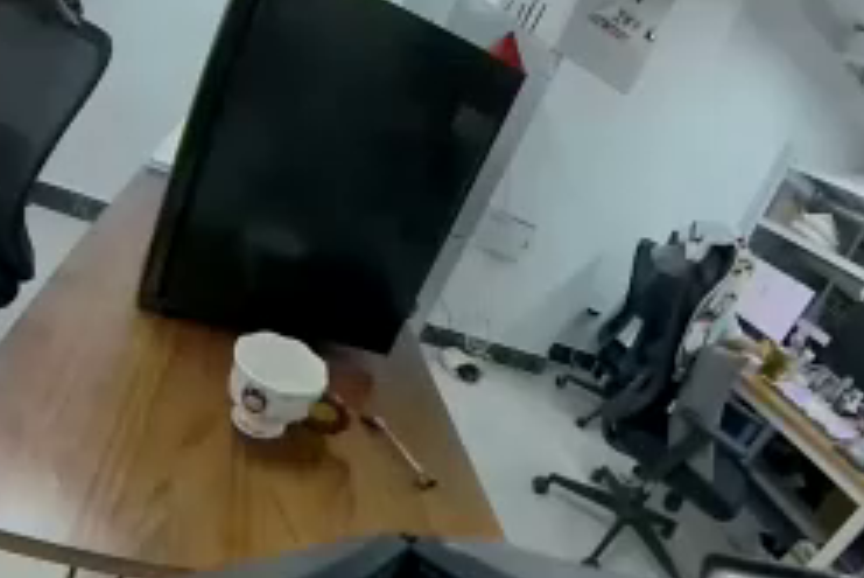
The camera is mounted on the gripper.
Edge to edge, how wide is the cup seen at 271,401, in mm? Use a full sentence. To grasp the cup seen at 271,401, the gripper must open about 103mm.
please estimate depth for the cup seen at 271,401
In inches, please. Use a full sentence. The camera is separated from the cup seen at 271,401 by 20.6in.
